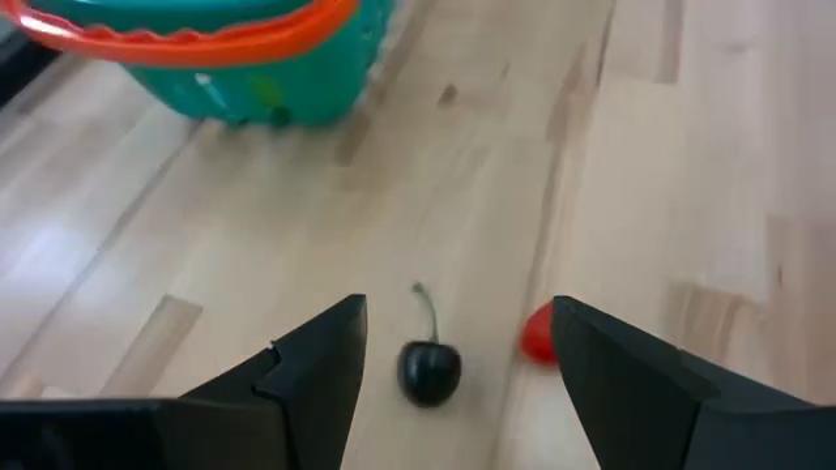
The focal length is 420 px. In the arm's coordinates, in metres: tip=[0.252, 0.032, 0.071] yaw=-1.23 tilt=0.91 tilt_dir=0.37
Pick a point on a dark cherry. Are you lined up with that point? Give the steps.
Dark cherry: at (429, 370)
Where the gripper would land if lowered vertically: (454, 375)
Error right in the image ≈ -0.010 m
Error up in the image ≈ 0.001 m
Image right, in the arm's axes = (cos(yaw), sin(yaw)) = (cos(-1.23), sin(-1.23)) = (0.334, -0.942)
Image up, in the arm's axes = (-sin(yaw), cos(yaw)) = (0.942, 0.334)
Move = error right × image right + error up × image up = -0.010 × (0.334, -0.942) + 0.001 × (0.942, 0.334) = (-0.002, 0.010) m
Goal = tip + move = (0.252, 0.032) + (-0.002, 0.010) = (0.250, 0.042) m
Length of the move = √((-0.002)² + 0.010²) = 0.010 m
Lined up (within 0.02 m)? 0.010 < 0.02, so yes
